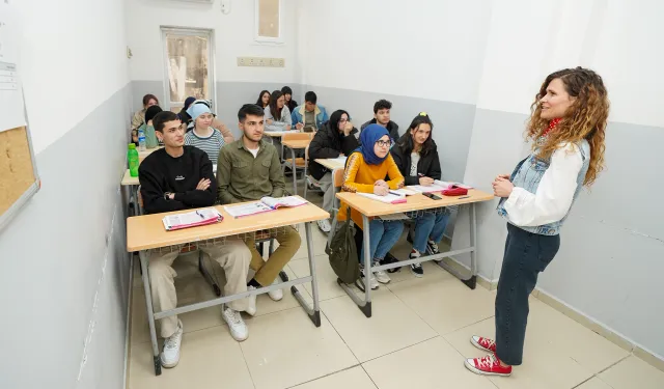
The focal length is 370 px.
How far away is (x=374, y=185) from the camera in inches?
113

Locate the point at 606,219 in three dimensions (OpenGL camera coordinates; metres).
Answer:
(1.81, -0.16, -2.41)

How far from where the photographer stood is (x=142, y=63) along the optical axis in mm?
5902

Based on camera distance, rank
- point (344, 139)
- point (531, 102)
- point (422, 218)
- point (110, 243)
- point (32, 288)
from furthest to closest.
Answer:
point (344, 139) > point (422, 218) > point (531, 102) > point (110, 243) > point (32, 288)

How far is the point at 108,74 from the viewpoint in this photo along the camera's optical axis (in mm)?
2604

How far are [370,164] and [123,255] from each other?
1.88m

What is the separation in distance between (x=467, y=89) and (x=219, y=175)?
2.34 metres

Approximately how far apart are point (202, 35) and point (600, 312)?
6.67m

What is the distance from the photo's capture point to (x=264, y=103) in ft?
20.8

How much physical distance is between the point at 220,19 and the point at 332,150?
3825mm

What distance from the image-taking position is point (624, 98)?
2.29m

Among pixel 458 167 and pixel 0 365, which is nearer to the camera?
pixel 0 365

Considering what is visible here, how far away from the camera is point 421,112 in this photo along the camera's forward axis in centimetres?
358

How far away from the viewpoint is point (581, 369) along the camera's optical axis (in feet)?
7.20

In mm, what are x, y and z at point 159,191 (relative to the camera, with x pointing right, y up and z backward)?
(-1105, 20, -2340)

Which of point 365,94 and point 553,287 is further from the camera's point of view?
point 365,94

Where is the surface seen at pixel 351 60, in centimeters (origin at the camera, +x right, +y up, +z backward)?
(27, 189, -516)

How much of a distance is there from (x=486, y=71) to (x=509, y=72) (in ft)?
0.65

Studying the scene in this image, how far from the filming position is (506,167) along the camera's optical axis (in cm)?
271

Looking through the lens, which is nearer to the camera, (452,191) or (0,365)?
(0,365)

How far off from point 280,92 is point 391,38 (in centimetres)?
252

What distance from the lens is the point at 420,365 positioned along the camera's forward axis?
2.13 m

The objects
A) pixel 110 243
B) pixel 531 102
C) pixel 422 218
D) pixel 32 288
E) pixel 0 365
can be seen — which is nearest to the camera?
pixel 0 365
